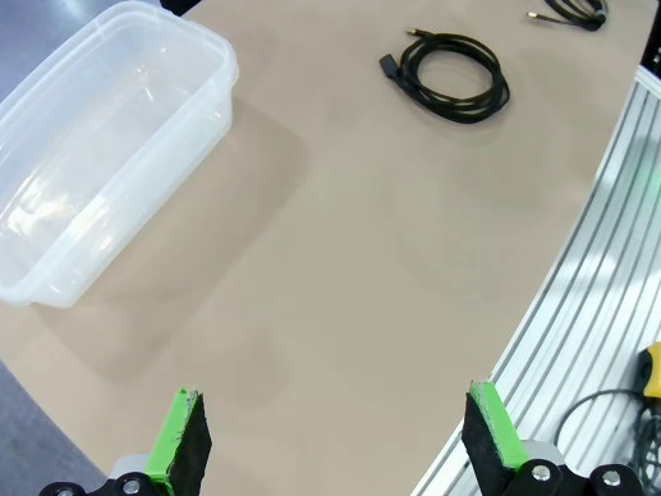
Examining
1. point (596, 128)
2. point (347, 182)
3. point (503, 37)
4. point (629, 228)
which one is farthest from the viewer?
point (629, 228)

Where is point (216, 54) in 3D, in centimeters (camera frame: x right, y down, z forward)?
(-11.6, -19.9, 43.8)

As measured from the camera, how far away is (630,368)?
1.904ft

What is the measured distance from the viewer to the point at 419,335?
1.464ft

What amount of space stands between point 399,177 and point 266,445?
1.032 feet

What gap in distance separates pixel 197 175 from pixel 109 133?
13.6 cm

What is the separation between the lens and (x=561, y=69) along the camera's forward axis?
0.59m

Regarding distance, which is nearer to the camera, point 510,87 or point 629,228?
point 510,87

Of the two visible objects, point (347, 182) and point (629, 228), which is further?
point (629, 228)

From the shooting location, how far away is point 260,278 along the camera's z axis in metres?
0.46

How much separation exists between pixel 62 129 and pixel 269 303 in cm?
34.2

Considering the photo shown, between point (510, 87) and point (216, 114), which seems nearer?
point (216, 114)

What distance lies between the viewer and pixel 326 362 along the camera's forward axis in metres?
0.43

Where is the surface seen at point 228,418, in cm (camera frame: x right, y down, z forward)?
(-9.8, 16.1, 41.2)

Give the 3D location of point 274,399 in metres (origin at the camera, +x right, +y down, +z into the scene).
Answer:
(-0.054, 0.143, 0.421)

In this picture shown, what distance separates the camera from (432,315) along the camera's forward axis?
454 mm

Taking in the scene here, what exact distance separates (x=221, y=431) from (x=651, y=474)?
0.62 meters

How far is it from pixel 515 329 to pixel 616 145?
504 millimetres

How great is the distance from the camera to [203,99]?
0.41 metres

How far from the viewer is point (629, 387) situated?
22.42 inches

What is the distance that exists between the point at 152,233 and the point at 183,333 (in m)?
0.12

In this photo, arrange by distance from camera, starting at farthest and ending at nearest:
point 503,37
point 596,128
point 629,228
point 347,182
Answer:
point 629,228 > point 503,37 > point 596,128 > point 347,182

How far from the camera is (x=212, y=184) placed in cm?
50.0
